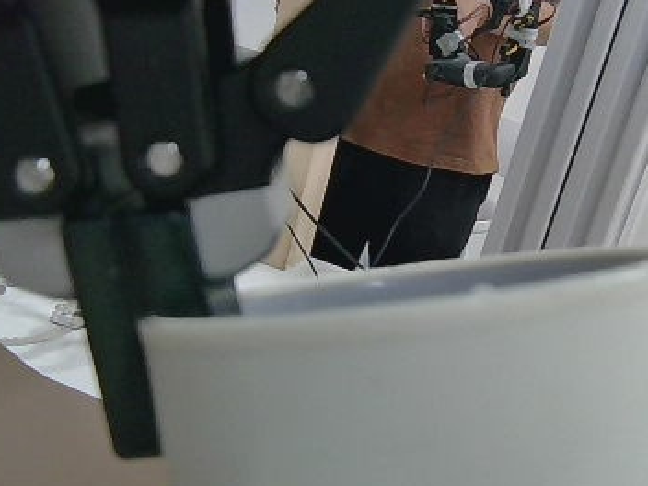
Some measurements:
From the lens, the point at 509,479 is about 0.101 metres away.
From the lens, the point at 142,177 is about 0.123 metres away.
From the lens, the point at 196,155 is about 0.121 metres away.
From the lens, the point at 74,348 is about 0.877 metres away.
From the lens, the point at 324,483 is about 0.104 metres away.
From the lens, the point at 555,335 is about 0.100 metres away.
